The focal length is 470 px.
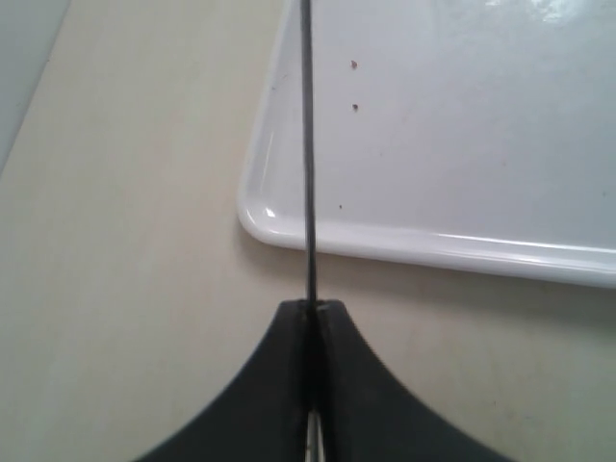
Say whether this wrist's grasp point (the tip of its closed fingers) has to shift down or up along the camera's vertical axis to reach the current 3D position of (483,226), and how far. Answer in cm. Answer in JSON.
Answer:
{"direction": "up", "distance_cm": 2.4}

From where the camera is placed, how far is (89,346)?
285 mm

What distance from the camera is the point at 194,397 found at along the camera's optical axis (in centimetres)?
24.9

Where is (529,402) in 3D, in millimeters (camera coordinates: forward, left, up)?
(193, -90, -78)

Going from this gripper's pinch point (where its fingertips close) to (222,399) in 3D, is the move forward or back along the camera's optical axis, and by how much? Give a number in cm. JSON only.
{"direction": "back", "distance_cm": 4.5}

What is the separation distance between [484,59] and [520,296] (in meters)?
0.125

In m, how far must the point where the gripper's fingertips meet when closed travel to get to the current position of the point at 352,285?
0.119

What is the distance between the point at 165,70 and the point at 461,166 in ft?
0.732

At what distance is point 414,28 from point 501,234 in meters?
0.131

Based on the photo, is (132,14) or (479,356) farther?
(132,14)

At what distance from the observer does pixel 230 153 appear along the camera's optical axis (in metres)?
0.296

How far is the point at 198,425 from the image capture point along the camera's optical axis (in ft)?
0.220

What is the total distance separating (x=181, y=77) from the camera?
335 millimetres

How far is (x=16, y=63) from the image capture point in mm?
380

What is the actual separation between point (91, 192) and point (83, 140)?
4.7cm

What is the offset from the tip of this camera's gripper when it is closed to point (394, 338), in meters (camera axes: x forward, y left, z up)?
(0.101, -0.039, -0.028)

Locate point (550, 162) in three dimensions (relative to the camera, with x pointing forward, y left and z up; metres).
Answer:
(0.221, -0.113, 0.022)

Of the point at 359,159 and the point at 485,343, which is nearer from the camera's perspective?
the point at 485,343

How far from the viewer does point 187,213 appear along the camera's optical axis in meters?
0.292

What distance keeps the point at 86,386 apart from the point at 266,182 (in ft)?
0.516

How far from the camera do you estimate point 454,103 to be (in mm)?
248

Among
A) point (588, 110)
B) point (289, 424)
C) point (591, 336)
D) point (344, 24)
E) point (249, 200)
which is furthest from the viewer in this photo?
point (344, 24)

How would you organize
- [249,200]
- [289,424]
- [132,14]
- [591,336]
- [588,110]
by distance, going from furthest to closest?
1. [132,14]
2. [249,200]
3. [588,110]
4. [591,336]
5. [289,424]

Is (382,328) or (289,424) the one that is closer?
(289,424)

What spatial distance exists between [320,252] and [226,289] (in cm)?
5.8

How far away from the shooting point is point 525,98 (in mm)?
236

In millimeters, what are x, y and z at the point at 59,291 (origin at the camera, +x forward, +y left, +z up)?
(309, 160, -53)
